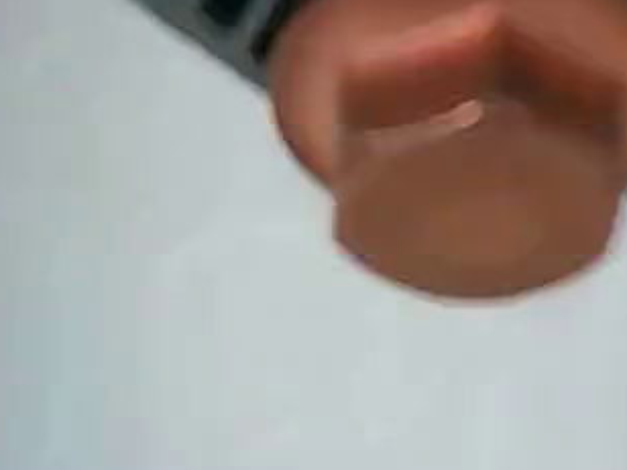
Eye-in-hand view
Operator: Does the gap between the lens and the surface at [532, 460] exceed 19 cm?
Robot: Yes.
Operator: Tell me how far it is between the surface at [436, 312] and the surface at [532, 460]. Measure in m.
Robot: That's roughly 0.059 m.
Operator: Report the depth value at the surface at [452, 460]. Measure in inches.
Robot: 12.2 in.
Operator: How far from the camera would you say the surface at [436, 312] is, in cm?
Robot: It's about 32.7 cm away.
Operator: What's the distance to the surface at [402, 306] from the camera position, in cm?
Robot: Looks like 32.8 cm.
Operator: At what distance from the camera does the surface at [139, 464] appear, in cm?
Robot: Estimated at 30.6 cm.
